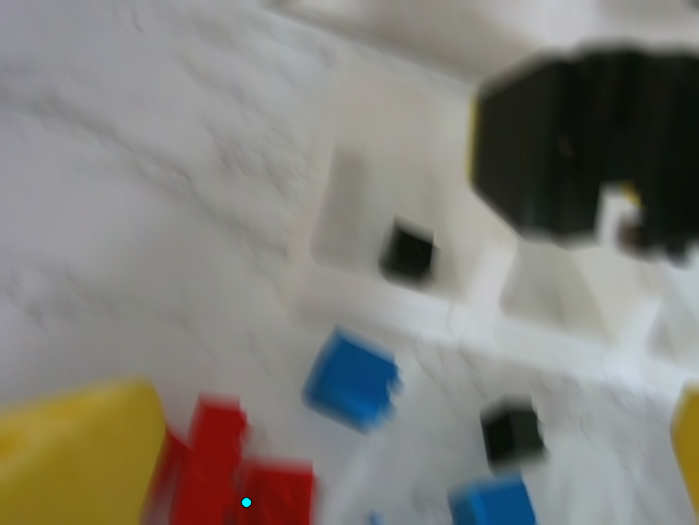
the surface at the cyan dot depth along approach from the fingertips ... 3 inches
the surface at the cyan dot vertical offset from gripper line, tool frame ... down: 5 inches
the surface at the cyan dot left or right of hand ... left
